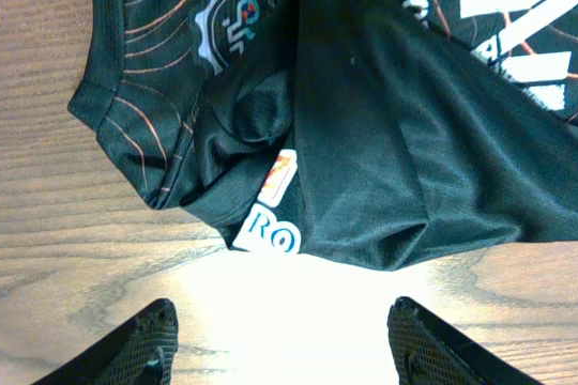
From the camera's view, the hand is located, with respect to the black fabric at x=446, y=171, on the left.
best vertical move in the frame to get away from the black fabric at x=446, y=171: down
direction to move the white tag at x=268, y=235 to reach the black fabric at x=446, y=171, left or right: right
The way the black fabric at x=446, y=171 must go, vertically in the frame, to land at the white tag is down.
